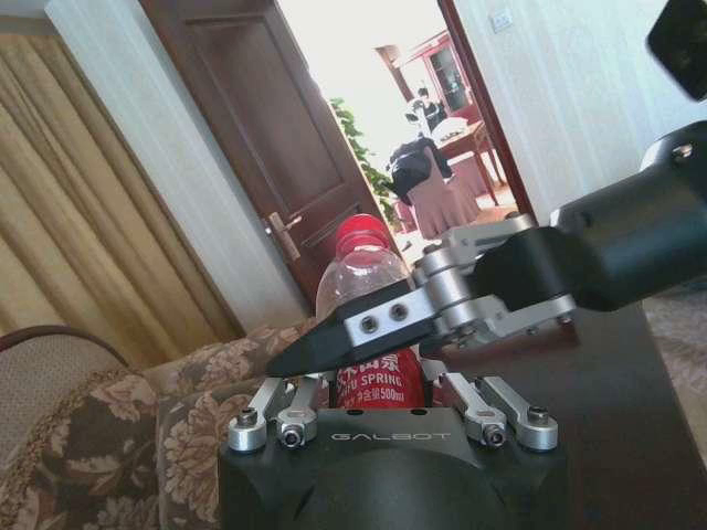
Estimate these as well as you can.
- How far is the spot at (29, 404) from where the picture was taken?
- 126.2 centimeters.
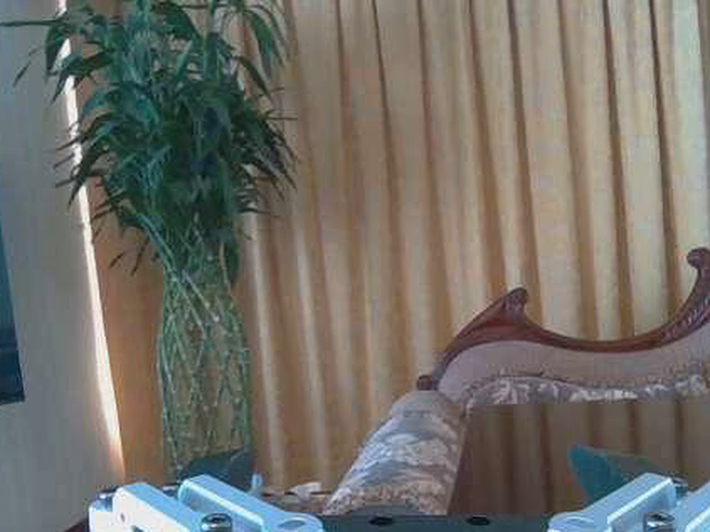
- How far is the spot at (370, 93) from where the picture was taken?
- 266.2 centimeters.
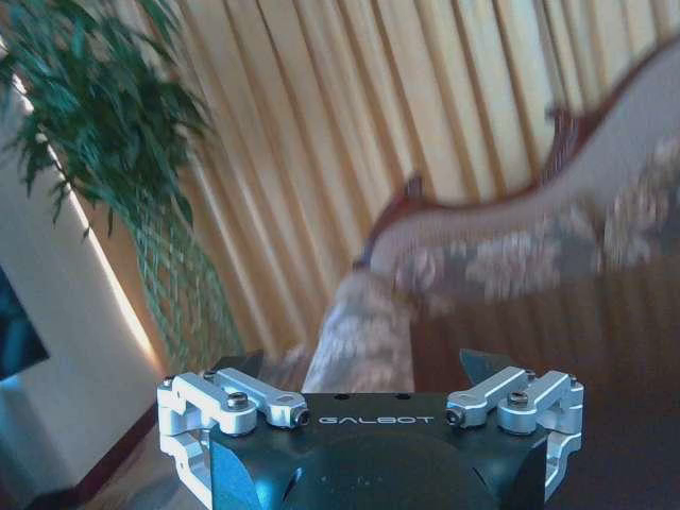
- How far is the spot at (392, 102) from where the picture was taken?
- 203.5 centimeters.
